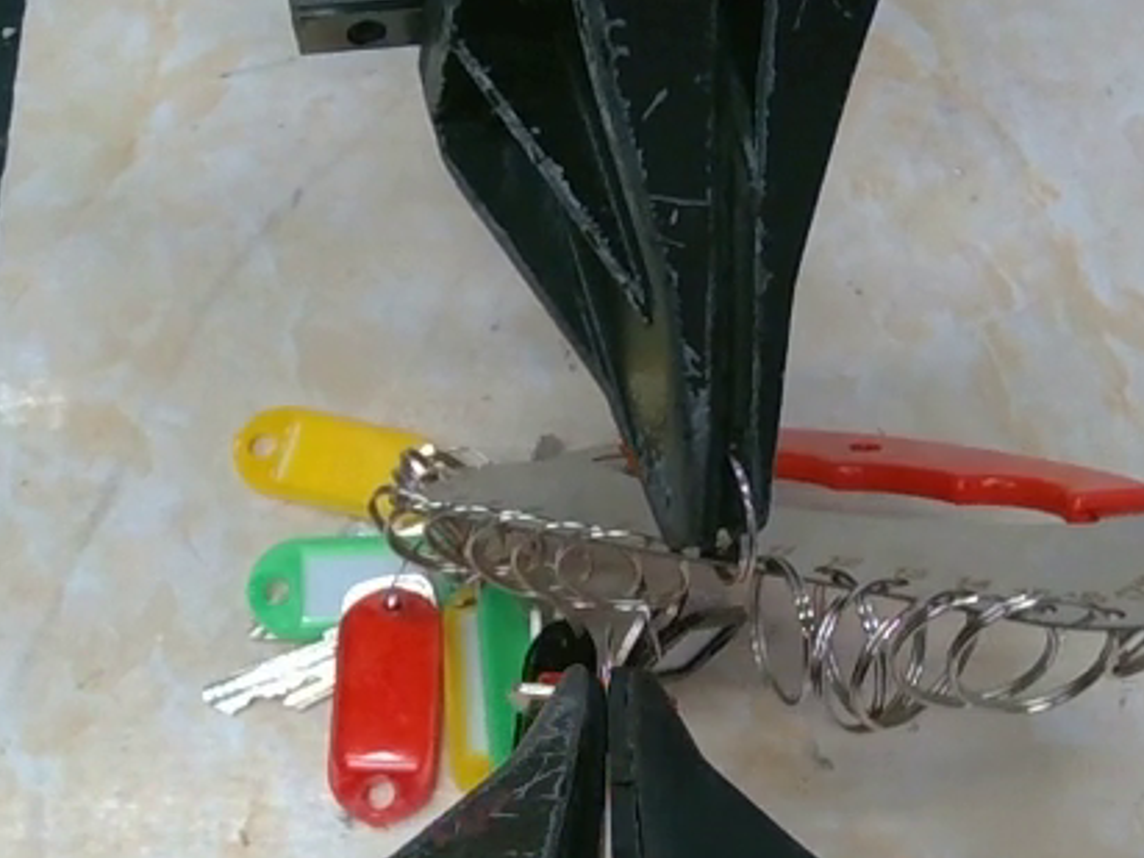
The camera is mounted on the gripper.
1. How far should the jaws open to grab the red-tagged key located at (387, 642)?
Approx. 2.3 centimetres.
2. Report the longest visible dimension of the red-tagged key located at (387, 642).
Approx. 4.9 centimetres.
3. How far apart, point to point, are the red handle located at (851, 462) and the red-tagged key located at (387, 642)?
Approx. 10.1 centimetres.
